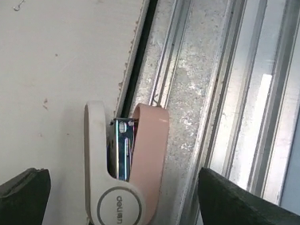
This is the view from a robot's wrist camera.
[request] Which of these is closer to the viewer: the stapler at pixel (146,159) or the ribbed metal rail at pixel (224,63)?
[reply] Closer: the stapler
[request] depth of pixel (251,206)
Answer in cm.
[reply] Pixel (251,206) sits about 9.7 centimetres away.
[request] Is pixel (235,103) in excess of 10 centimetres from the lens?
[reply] Yes.
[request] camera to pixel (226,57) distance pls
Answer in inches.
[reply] That's 7.1 inches.
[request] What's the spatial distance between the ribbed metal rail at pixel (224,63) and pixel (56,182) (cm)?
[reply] Estimated: 11.4 centimetres.
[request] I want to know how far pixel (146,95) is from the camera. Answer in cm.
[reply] Its depth is about 17.7 centimetres.
